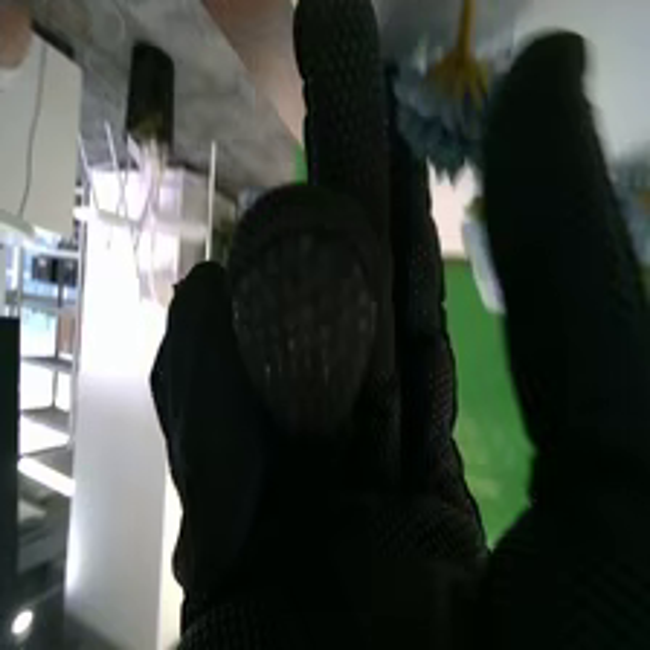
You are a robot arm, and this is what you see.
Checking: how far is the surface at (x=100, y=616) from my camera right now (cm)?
~257.2 cm
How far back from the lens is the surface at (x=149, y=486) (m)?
~2.519 m
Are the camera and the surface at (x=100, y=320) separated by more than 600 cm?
No
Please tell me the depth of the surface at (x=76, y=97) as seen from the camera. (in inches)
~67.9 in
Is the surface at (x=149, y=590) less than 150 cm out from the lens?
No
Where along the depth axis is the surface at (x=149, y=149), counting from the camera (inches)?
~66.6 in
